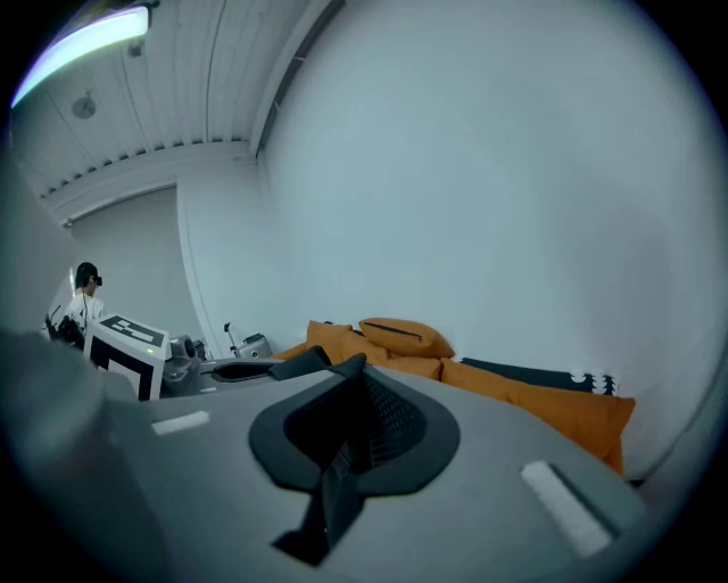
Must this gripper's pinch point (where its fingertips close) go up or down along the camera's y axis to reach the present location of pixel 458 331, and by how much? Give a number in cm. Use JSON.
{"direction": "down", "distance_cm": 10.4}

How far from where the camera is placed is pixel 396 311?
762 millimetres

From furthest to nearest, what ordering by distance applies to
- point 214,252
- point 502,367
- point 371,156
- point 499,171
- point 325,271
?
point 214,252 → point 325,271 → point 371,156 → point 502,367 → point 499,171

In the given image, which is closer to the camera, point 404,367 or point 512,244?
point 512,244

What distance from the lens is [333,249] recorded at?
100.8cm

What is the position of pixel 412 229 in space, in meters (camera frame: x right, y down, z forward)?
(0.174, -0.216, 0.599)

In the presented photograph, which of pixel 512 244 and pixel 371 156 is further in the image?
pixel 371 156

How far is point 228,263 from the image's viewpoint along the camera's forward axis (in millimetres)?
1618

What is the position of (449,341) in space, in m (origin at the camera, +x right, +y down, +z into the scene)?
(0.322, 0.200, 0.598)

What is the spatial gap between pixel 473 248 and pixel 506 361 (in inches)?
15.11

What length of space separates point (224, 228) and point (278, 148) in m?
1.060

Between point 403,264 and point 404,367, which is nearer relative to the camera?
point 404,367

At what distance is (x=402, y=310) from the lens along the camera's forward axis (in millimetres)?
736

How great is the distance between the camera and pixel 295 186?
120.3 cm

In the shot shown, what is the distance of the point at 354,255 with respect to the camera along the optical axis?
0.882m

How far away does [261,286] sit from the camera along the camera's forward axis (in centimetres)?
182.1

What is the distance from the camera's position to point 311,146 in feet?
3.035

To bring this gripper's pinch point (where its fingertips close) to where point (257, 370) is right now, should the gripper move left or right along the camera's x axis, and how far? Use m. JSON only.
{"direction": "left", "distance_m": 0.117}

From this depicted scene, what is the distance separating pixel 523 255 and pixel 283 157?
1.864 m

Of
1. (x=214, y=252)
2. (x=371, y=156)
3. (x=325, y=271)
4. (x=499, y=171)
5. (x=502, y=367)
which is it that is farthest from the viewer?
(x=214, y=252)

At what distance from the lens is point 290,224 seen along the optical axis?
4.647 ft

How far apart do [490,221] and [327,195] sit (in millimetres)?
862

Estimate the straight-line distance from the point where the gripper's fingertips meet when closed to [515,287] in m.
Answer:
0.519

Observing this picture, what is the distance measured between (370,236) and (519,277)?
0.594m

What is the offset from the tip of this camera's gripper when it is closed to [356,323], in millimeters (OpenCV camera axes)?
(-43, 161, 909)

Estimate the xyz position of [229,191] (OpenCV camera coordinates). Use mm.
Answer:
(-1647, -1171, 1601)

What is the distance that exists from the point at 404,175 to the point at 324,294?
36.29 inches
